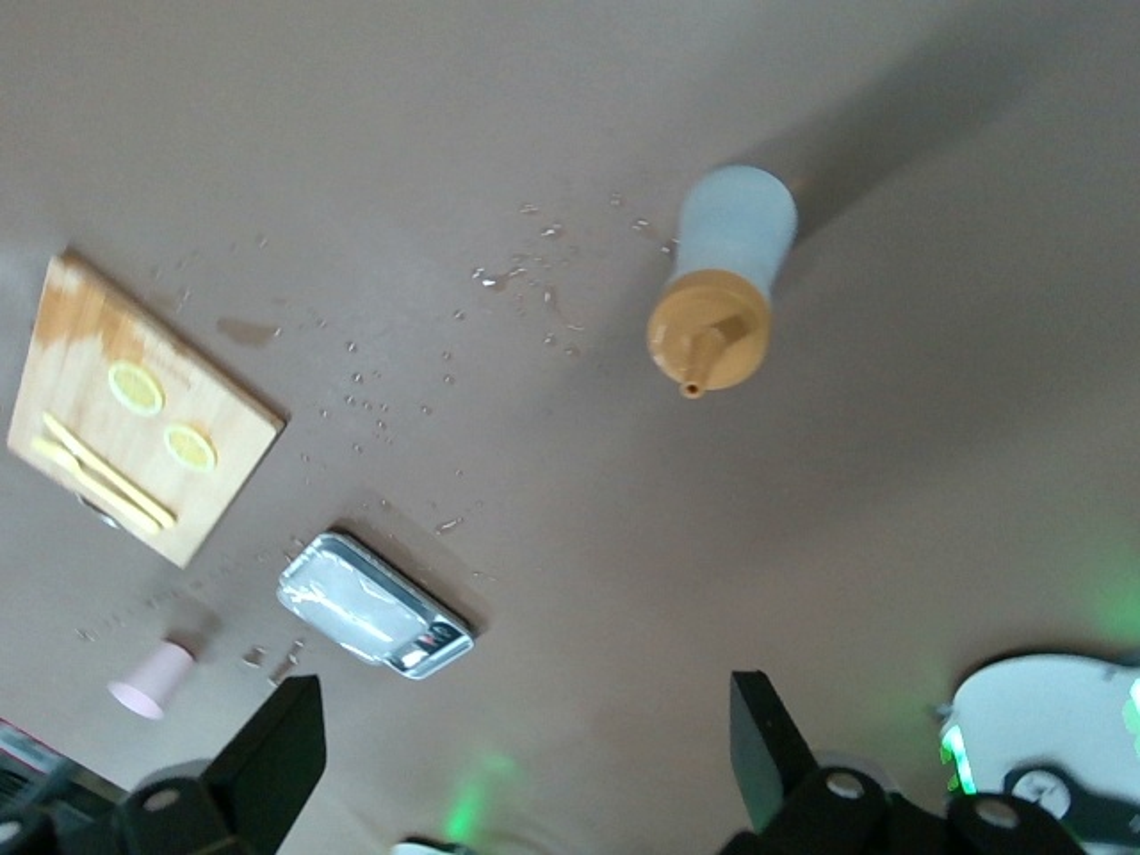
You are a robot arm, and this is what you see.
Q: In the camera view, does sliding the bottle located at (709, 325) away from the pink cup mean moving it right or left?
A) right B) left
A: A) right
Q: To centre the pink cup in a zoomed-in view, which direction should the view window pan, right or left?
A) left B) right
A: A) left
Q: Using a depth slice that isolates whichever of the bottle located at (709, 325) and the pink cup is nearer, would the slice contain the pink cup?
A) no B) yes
A: A) no
Q: Suppose a person claims the bottle located at (709, 325) is farther from the lens than the pink cup. Is that person right or wrong?
A) wrong B) right
A: A) wrong
Q: If the photo were flipped upside down, which of the bottle located at (709, 325) or the pink cup would end up nearer the bottom edge?
A) the pink cup B) the bottle
A: B) the bottle
